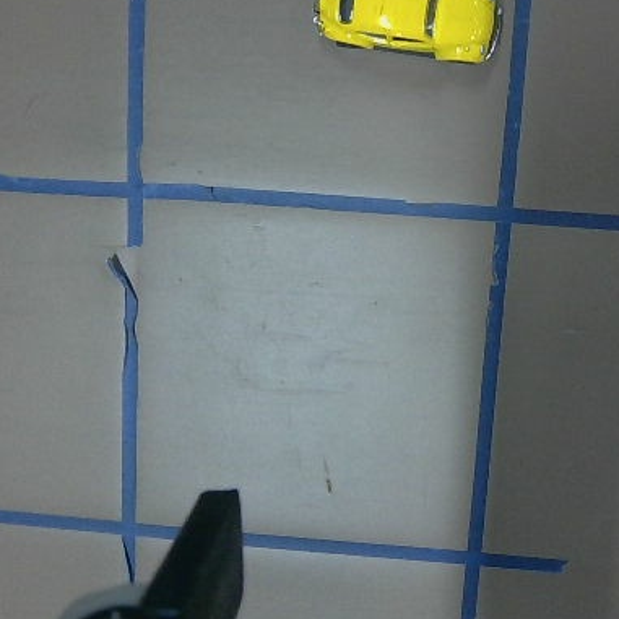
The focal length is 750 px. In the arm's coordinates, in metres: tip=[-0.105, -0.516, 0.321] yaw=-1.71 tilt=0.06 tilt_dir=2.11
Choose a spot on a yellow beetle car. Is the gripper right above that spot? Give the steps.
Yellow beetle car: at (364, 7)
Going straight down, the gripper lands at: (450, 254)
Error right in the image: about -0.050 m
Error up in the image: about 0.150 m
Image right, in the arm's axes = (cos(yaw), sin(yaw)) = (cos(-1.71), sin(-1.71)) = (-0.139, -0.990)
Image up, in the arm's axes = (-sin(yaw), cos(yaw)) = (0.990, -0.139)
Move = error right * image right + error up * image up = -0.050 * (-0.139, -0.990) + 0.150 * (0.990, -0.139) = (0.155, 0.029) m
Goal = tip + move = (-0.105, -0.516) + (0.155, 0.029) = (0.050, -0.487) m
Length of the move = sqrt(0.155^2 + 0.029^2) = 0.158 m
Lined up (within 0.02 m)? 0.158 >= 0.02, so no
